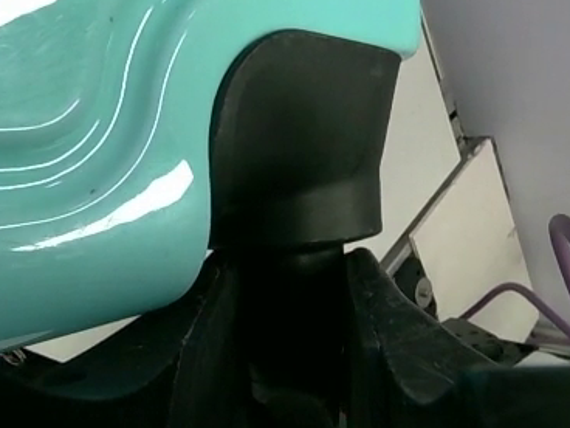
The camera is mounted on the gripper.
Prompt: The black wheel housing at <295, 149> — depth? Use cm. No need to be exact. Reply in plain English.
Response: That's 12 centimetres.

Prompt: Determine whether the surface at <2, 16> is located at a distance greater than 4 centimetres from the camera. Yes or no?
Response: Yes.

Prompt: Straight-line distance, the black wheel housing at <295, 149> to the teal shell at <54, 33>? Use cm. No need to be exact. Reply in plain English.
Response: Roughly 5 centimetres.

Prompt: Determine whether the teal shell at <54, 33> is located at a distance greater than 4 centimetres from the camera. Yes or no?
Response: Yes.

